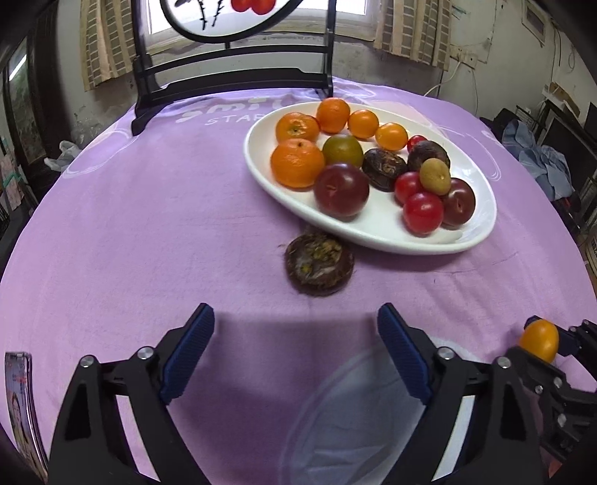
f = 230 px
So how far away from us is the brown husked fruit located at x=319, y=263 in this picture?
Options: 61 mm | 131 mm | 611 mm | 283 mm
131 mm
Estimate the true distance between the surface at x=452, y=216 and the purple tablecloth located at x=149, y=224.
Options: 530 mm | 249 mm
249 mm
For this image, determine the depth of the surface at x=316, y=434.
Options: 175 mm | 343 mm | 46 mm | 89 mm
89 mm
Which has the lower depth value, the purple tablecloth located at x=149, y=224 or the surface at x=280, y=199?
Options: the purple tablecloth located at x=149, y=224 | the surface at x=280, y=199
the surface at x=280, y=199
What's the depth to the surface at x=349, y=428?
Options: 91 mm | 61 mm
91 mm
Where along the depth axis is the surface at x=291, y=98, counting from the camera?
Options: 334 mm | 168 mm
334 mm
